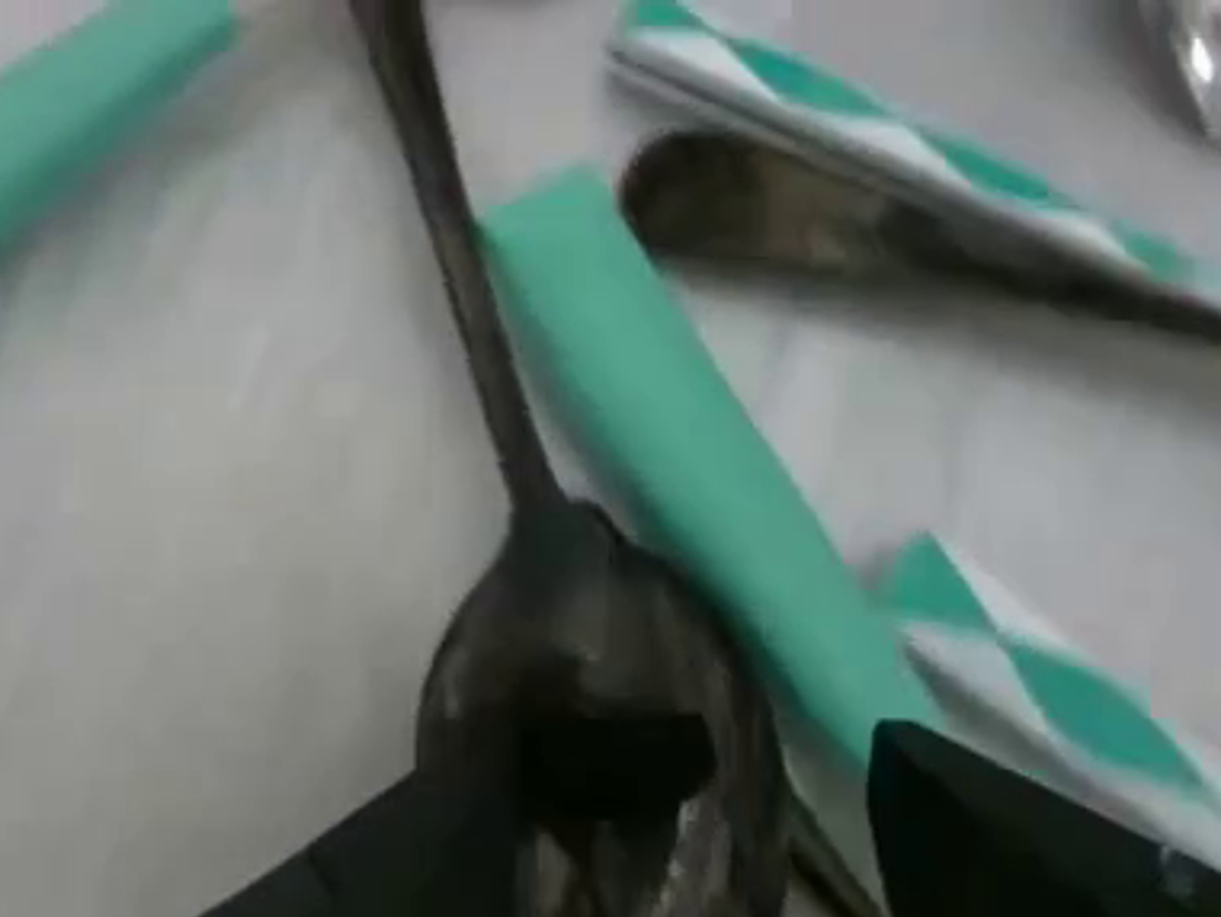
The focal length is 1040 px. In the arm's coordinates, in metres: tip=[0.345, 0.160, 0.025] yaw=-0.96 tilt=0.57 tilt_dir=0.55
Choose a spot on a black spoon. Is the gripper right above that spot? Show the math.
Black spoon: pixel (591, 687)
Spot straight below the gripper: (690, 758)
Gap right in the picture ≈ -0.011 m
Gap up in the picture ≈ 0.007 m
Picture right, in the arm's axes = (cos(yaw), sin(yaw)) = (cos(-0.96), sin(-0.96)) = (0.574, -0.819)
Picture up, in the arm's axes = (-sin(yaw), cos(yaw)) = (0.819, 0.574)
Move = gap right × picture right + gap up × picture up = -0.011 × (0.574, -0.819) + 0.007 × (0.819, 0.574) = (-0.001, 0.013) m
New position = tip + move = (0.345, 0.160) + (-0.001, 0.013) = (0.344, 0.173) m
Distance to move = √((-0.001)² + 0.013²) = 0.013 m
Lined up (within 0.02 m)? 0.013 < 0.02, so yes
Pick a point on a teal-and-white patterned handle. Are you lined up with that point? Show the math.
Teal-and-white patterned handle: pixel (988, 646)
Spot straight below the gripper: (690, 758)
Gap right in the picture ≈ 0.041 m
Gap up in the picture ≈ 0.015 m
Picture right, in the arm's axes = (cos(yaw), sin(yaw)) = (cos(-0.96), sin(-0.96)) = (0.574, -0.819)
Picture up, in the arm's axes = (-sin(yaw), cos(yaw)) = (0.819, 0.574)
Move = gap right × picture right + gap up × picture up = 0.041 × (0.574, -0.819) + 0.015 × (0.819, 0.574) = (0.036, -0.025) m
New position = tip + move = (0.345, 0.160) + (0.036, -0.025) = (0.381, 0.135) m
Distance to move = √(0.036² + (-0.025)²) = 0.044 m
Lined up (within 0.02 m)? 0.044 ≥ 0.02, so no
